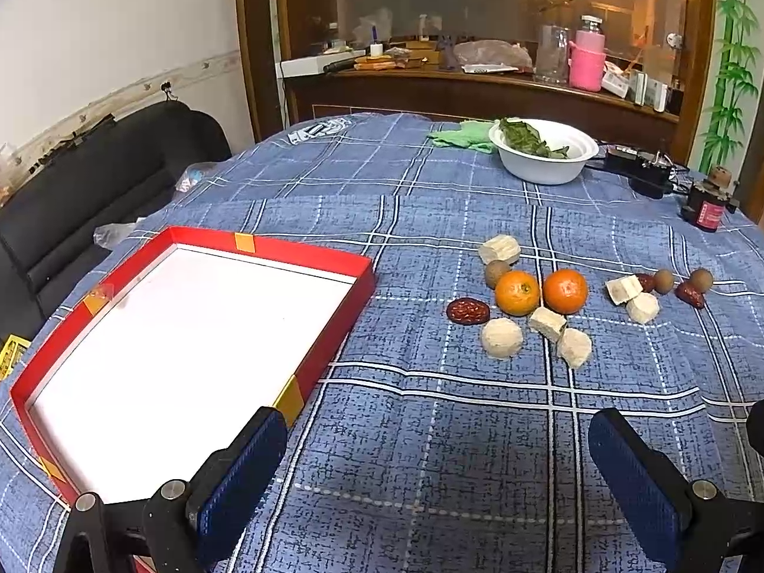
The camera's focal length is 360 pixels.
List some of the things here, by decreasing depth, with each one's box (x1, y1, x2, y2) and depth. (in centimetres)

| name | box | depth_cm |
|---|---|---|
| clear glass pitcher | [534, 25, 570, 85] | 67.0 |
| pink bottle | [569, 16, 606, 91] | 61.2 |
| green cloth | [428, 120, 495, 153] | 55.6 |
| green leafy vegetable | [498, 119, 569, 159] | 45.1 |
| white plastic bowl | [489, 119, 599, 185] | 41.9 |
| white cube snack | [478, 235, 521, 265] | 29.2 |
| beige round ball | [688, 269, 714, 294] | 27.9 |
| beige round ball | [484, 260, 512, 290] | 27.8 |
| beige round ball | [654, 269, 675, 294] | 27.8 |
| red dried date | [675, 281, 705, 310] | 27.6 |
| white cube snack | [606, 275, 642, 306] | 26.3 |
| white cube snack | [626, 293, 660, 325] | 25.6 |
| red dried date | [446, 297, 490, 325] | 25.1 |
| white cube snack | [529, 306, 567, 343] | 23.7 |
| white cube snack | [481, 318, 524, 359] | 22.6 |
| white cube snack | [558, 328, 592, 369] | 22.5 |

